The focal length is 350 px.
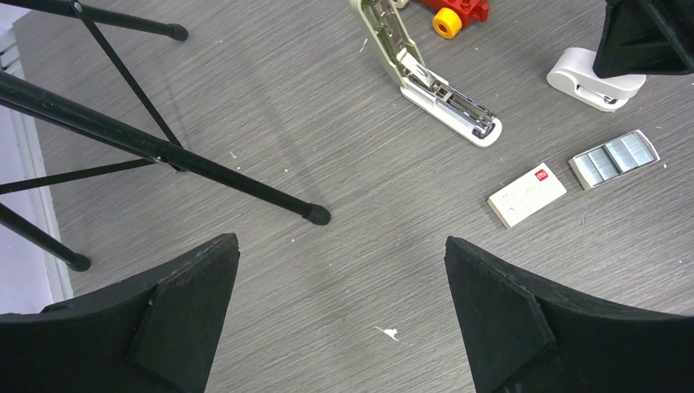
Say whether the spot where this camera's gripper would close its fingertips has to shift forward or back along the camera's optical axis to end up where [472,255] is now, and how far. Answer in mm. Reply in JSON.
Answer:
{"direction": "back", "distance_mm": 31}

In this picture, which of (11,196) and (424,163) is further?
(11,196)

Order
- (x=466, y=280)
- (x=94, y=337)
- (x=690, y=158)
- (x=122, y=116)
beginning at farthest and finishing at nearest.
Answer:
(x=122, y=116)
(x=690, y=158)
(x=466, y=280)
(x=94, y=337)

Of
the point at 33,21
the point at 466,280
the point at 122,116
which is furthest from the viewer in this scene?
the point at 33,21

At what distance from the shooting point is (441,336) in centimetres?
30.7

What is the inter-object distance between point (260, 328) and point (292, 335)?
3.4 cm

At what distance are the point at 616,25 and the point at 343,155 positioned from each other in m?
0.233

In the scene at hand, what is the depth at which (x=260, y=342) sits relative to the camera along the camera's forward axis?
34.3cm

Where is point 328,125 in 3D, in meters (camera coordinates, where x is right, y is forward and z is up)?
(-0.019, 0.367, 0.074)

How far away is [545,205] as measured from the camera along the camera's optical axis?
292 mm

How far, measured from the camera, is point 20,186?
0.288 meters

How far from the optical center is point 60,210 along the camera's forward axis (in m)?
0.431

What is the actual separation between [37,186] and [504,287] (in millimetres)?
367

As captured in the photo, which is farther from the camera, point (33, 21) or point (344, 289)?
point (33, 21)

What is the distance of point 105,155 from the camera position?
1.409ft

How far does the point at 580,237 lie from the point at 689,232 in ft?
0.253

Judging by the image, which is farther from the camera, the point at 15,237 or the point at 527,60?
the point at 15,237

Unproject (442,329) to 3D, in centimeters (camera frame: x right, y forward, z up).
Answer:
(8.3, 30.7, -11.5)

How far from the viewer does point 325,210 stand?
0.341m

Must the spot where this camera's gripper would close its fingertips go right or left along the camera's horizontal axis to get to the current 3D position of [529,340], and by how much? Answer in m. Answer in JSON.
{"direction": "right", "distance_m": 0.045}

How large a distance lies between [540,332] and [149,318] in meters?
0.088

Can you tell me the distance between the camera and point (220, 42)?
420mm

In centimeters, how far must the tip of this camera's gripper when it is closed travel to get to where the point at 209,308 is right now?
5.6

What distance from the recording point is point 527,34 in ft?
1.103

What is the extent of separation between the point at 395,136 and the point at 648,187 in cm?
21.7

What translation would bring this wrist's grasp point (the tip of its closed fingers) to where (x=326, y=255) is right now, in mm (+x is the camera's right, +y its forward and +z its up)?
(-16, 194, -37)

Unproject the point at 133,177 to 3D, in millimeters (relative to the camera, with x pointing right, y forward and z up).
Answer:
(-251, 414, 24)
